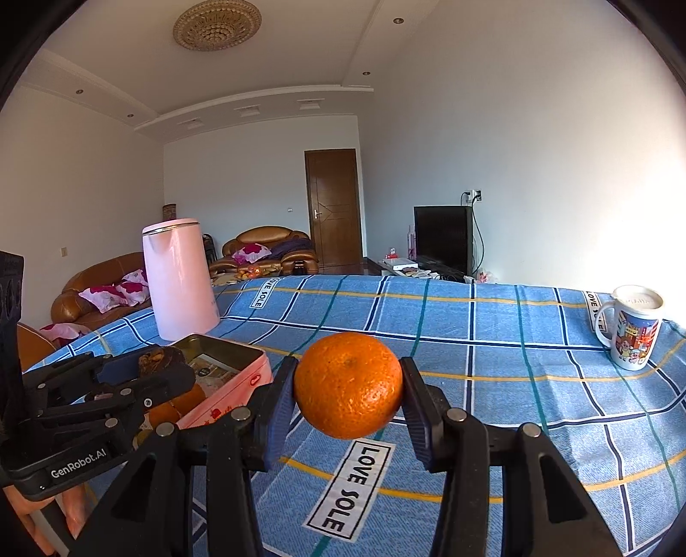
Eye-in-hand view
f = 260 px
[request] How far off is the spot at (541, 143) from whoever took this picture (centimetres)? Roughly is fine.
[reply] around 86 cm
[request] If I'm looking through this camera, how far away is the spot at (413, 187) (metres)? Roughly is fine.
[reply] around 2.43 m
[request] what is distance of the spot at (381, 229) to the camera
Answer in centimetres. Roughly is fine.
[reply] around 365 cm
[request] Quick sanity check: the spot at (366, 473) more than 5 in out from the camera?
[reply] yes
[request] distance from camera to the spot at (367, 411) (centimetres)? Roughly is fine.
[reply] around 9 cm
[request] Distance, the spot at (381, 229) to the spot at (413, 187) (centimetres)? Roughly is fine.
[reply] around 124 cm
